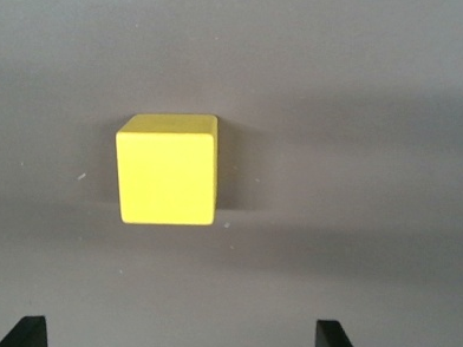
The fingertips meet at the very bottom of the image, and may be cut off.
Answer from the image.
How far does the block at (167, 151) lie from the point of view of this shot in inches? Tell me briefly.
Estimated at 9.2 inches.
How far above or below the gripper's pointing line does the block at (167, 151) sit in the in-hand camera in inches? Answer in a sentence.
Go 2.3 inches up.
Can you confirm the block at (167, 151) lies to the right of the end effector?
Nope
